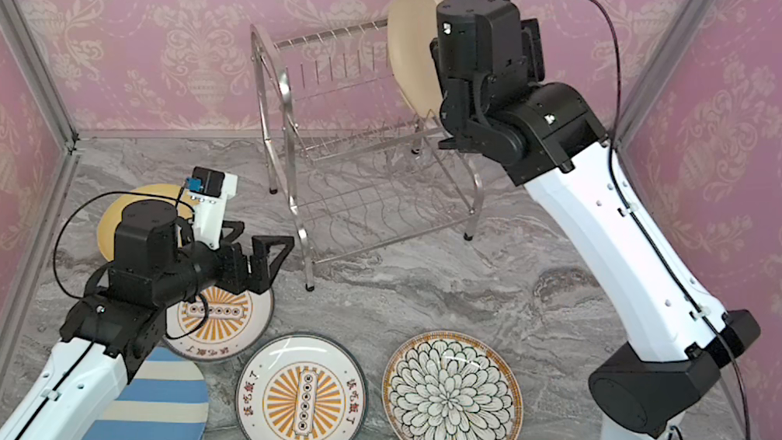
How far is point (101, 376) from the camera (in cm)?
51.5
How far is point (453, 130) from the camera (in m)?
0.553
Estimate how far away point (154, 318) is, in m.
0.577
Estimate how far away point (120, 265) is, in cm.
58.6
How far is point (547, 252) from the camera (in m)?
1.053
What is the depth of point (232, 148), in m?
1.223
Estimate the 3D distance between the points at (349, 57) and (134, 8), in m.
0.407
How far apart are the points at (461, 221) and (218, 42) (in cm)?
56.4
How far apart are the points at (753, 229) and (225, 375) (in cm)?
86.5
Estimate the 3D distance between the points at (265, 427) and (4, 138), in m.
0.687
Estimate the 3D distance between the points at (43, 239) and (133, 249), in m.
0.642
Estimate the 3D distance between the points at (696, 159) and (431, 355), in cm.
60.9
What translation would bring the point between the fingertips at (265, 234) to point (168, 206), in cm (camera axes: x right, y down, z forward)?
-9.2, -4.2, -15.6
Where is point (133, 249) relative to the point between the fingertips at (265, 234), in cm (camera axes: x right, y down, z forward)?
-11.5, -0.1, -19.9
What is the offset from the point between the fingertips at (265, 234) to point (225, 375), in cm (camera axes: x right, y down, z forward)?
-7.4, 23.0, 13.1
